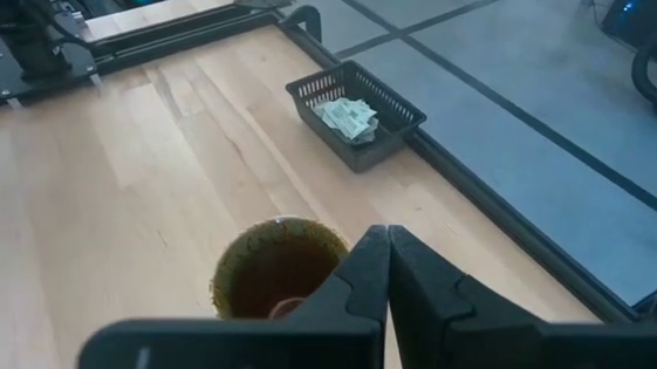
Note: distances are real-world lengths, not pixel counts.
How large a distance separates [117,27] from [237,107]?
32.0 centimetres

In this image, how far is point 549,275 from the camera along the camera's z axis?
1.241ft

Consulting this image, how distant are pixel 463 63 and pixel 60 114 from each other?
204.3 cm

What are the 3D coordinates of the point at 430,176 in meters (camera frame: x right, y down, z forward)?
(0.127, -0.010, 0.466)

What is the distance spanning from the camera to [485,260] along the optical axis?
1.285ft

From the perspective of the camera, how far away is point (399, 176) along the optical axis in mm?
466

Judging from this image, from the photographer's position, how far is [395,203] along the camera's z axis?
441 millimetres

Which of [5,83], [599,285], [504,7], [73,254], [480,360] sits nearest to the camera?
[480,360]

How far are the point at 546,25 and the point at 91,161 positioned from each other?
9.036 ft

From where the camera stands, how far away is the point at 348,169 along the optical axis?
475 millimetres

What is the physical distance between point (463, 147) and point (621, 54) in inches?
53.71

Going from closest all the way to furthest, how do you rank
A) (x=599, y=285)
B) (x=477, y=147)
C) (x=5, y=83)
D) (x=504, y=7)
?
1. (x=599, y=285)
2. (x=5, y=83)
3. (x=477, y=147)
4. (x=504, y=7)

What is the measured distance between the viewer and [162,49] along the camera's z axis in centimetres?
63.4

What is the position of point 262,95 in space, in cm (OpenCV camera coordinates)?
(-9.7, -13.3, 57.1)

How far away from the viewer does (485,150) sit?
5.494 ft

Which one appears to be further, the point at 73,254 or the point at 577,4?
the point at 577,4

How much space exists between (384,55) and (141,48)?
177.5 centimetres

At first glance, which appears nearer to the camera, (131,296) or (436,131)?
(131,296)

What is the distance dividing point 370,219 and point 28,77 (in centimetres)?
52.7

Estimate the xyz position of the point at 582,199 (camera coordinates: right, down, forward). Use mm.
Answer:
(1036, 62, 1491)

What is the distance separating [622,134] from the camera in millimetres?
1733

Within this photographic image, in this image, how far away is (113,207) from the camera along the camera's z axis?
443 millimetres

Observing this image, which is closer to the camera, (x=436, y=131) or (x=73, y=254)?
(x=73, y=254)
